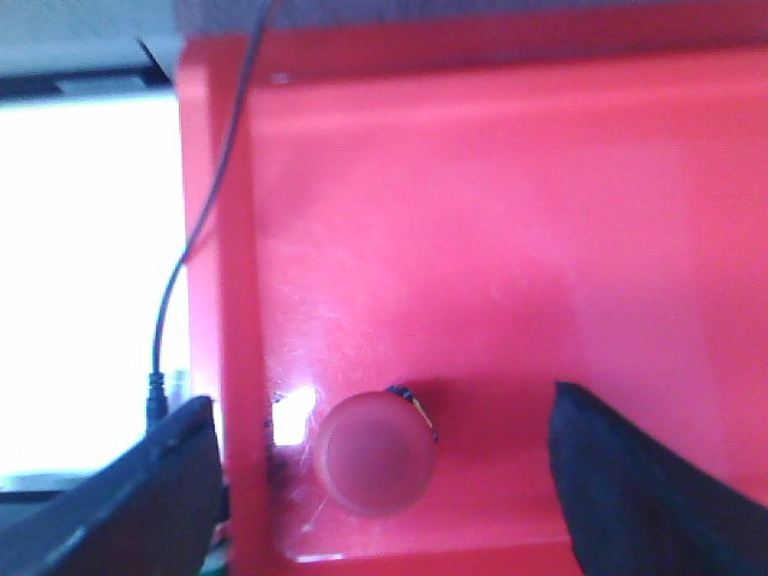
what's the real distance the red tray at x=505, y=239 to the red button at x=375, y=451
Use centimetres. Roughly 12.8 cm
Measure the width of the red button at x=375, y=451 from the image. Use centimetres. Roughly 3.8 cm
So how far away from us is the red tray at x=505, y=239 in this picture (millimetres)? Roughly 271 mm
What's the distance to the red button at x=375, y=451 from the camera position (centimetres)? Roughly 18.3 cm
